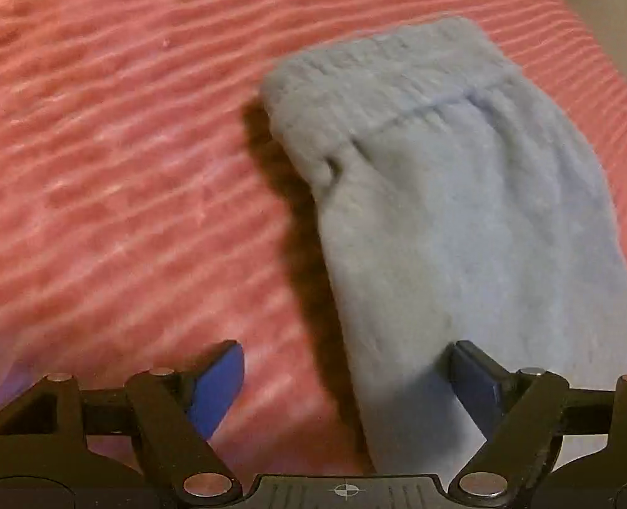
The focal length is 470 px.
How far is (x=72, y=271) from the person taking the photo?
0.14 m

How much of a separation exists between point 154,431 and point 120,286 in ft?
0.26

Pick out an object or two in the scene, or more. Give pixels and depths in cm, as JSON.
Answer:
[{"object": "pants", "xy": [475, 199], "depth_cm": 17.1}, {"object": "pink bedspread", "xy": [94, 105], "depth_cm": 16.1}]

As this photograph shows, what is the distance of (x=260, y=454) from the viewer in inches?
5.77

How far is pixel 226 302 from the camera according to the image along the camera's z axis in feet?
0.53

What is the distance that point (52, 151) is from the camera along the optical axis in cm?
14.9

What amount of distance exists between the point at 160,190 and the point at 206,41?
80 mm

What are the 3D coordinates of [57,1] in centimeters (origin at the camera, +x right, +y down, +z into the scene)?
(-11.7, -11.1, 16.5)

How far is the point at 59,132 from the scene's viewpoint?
0.15 meters

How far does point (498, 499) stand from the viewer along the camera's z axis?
5.8cm

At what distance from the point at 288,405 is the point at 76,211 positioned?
99 mm

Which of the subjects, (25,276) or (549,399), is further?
(25,276)

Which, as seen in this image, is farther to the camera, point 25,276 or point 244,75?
point 244,75

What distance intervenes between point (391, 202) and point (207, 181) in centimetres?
6.9

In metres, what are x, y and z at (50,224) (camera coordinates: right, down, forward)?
(-0.089, -0.009, 0.141)

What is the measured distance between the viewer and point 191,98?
7.14 inches

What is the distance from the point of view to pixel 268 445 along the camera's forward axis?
5.86 inches
